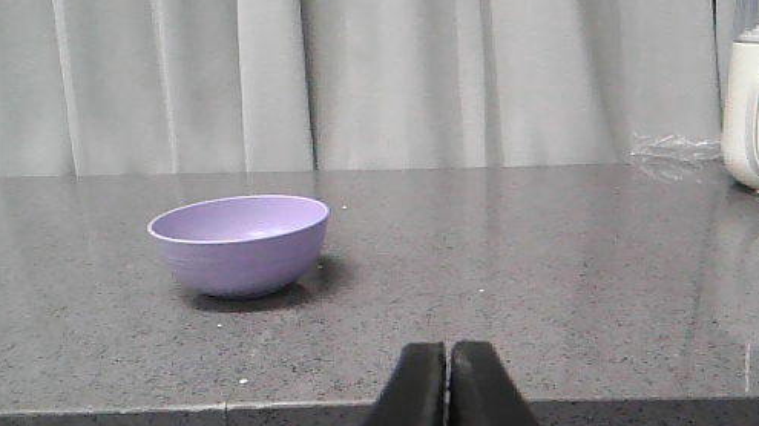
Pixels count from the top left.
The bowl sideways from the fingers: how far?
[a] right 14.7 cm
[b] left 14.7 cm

b

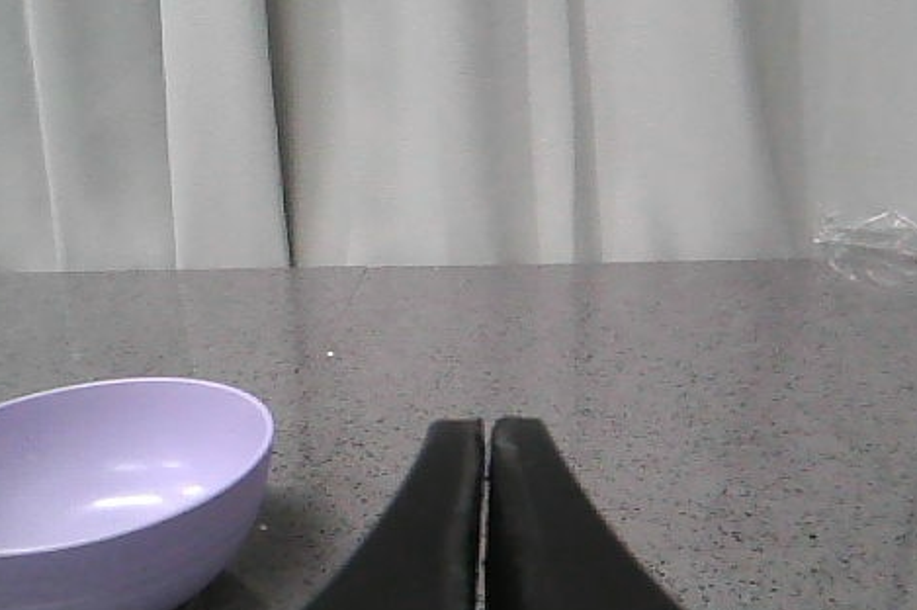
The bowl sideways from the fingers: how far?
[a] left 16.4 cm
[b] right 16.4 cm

a

